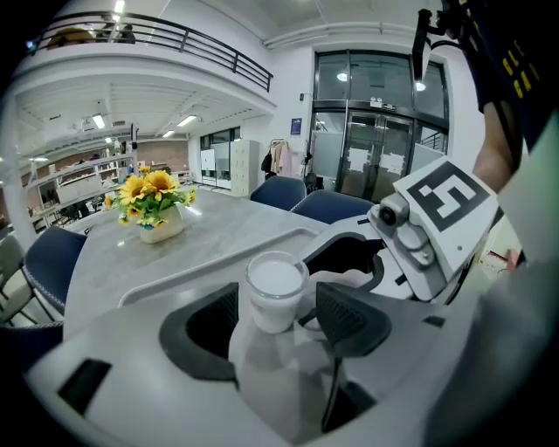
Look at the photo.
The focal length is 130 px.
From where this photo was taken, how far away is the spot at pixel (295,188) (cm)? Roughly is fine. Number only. 84
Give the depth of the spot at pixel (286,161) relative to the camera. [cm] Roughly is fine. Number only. 323
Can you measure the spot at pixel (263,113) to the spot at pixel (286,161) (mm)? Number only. 1762
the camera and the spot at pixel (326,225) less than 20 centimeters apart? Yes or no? No.
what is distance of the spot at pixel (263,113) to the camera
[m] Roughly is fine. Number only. 3.25
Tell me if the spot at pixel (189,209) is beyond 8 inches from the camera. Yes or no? Yes.
